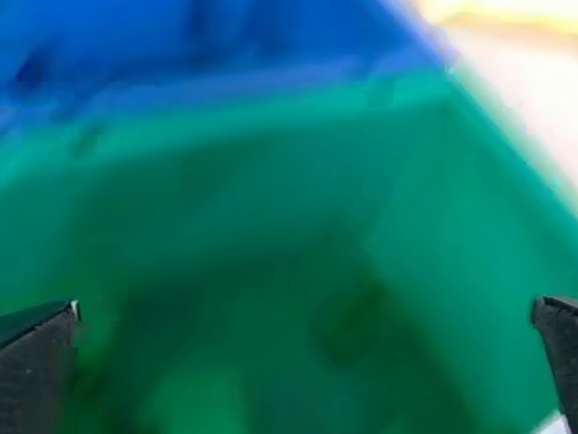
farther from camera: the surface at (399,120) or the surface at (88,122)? surface at (399,120)
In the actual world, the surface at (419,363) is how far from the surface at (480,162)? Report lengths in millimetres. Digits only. 68
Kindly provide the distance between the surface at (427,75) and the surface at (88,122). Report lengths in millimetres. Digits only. 108
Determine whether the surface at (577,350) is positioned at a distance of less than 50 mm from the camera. no
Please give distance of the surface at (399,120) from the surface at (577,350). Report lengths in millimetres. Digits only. 123
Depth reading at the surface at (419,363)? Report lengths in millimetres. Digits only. 217
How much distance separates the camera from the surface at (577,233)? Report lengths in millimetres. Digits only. 184
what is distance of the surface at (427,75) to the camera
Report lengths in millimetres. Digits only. 207
